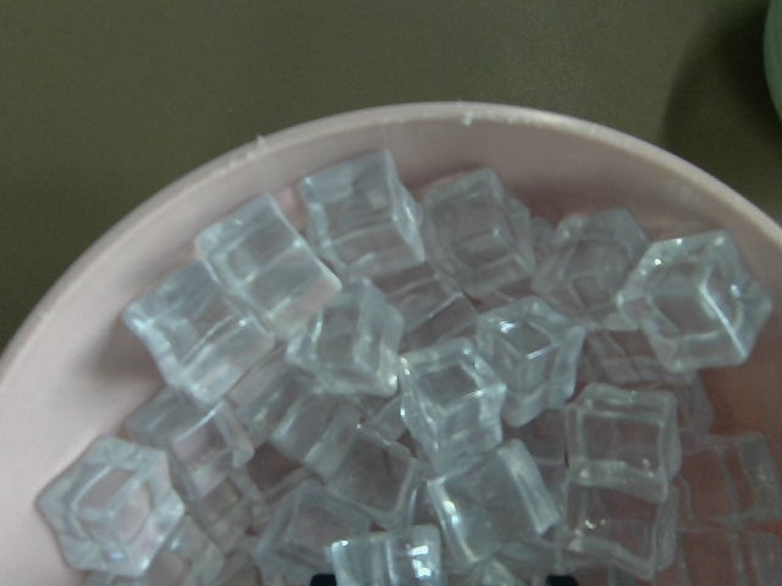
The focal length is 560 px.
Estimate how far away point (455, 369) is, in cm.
14.7
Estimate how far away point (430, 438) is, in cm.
14.6
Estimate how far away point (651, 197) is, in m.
0.13
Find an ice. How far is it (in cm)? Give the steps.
Pixel: (202, 336)
Edge pixels: (152, 288), (239, 377)
Apparent size = sqrt((239 - 152)^2 + (377 - 288)^2) = 124 px
Real size ≈ 2.9 cm
Depth = focal length * real size / apparent size = 560 * 2.9 / 124 = 13.1 cm
